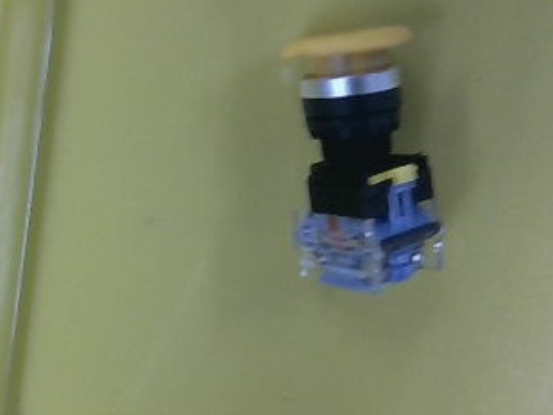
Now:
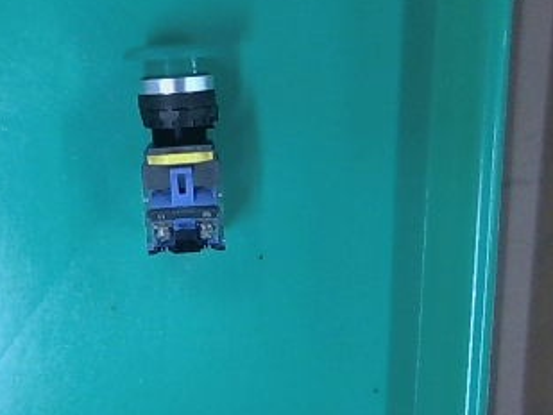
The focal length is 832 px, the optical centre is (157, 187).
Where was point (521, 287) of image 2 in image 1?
out of view
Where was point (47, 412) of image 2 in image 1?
out of view
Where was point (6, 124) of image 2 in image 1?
out of view
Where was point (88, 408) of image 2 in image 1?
out of view
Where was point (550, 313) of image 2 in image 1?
out of view
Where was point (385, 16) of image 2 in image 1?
out of view
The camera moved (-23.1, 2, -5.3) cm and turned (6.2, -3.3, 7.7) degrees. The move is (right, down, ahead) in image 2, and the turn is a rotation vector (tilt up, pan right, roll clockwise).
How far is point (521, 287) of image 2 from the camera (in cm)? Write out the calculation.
Match in image 1: out of view, so can't triangulate
Estimated depth ≈ 34.1 cm
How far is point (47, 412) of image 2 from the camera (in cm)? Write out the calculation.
Match in image 1: out of view, so can't triangulate
Estimated depth ≈ 35.5 cm
